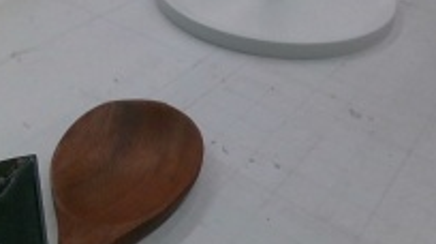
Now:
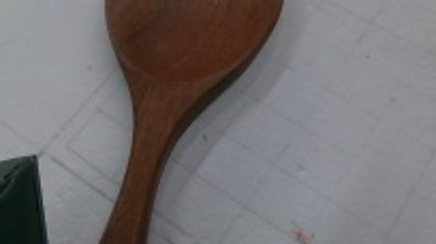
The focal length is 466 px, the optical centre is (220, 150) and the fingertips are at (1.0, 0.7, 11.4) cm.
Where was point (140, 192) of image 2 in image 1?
out of view
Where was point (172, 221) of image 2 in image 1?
out of view
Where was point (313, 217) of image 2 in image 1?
out of view
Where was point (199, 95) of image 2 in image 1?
[118, 236]
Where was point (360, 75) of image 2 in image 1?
[260, 233]
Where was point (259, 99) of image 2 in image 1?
out of view
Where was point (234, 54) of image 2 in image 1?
[153, 206]
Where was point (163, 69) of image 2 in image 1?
[91, 214]
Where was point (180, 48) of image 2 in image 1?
[109, 199]
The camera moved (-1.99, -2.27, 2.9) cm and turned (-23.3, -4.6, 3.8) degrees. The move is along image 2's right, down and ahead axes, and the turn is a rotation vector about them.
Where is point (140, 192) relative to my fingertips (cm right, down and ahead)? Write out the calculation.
In image 1: out of view, so can't triangulate
Estimated depth ≈ 15.9 cm
Right of the camera = (x − centre x) × depth ÷ focal length = (140 − 220) × 15.9 ÷ 466 = -2.7 cm
Down from the camera = (y − centre y) × depth ÷ focal length = (192 − 150) × 15.9 ÷ 466 = 1.4 cm
Offset = (right, down, depth) − fingertips = (-2.7, 1.4, 15.9) − (1.0, 0.7, 11.4) = (-3.7, 0.7, 4.5) cm
Between the fingers? no
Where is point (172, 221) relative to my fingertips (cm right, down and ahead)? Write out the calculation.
In image 1: out of view, so can't triangulate
Estimated depth ≈ 16.8 cm
Right of the camera = (x − centre x) × depth ÷ focal length = (172 − 220) × 16.8 ÷ 466 = -1.7 cm
Down from the camera = (y − centre y) × depth ÷ focal length = (221 − 150) × 16.8 ÷ 466 = 2.6 cm
Offset = (right, down, depth) − fingertips = (-1.7, 2.6, 16.8) − (1.0, 0.7, 11.4) = (-2.7, 1.9, 5.4) cm
Between the fingers? no
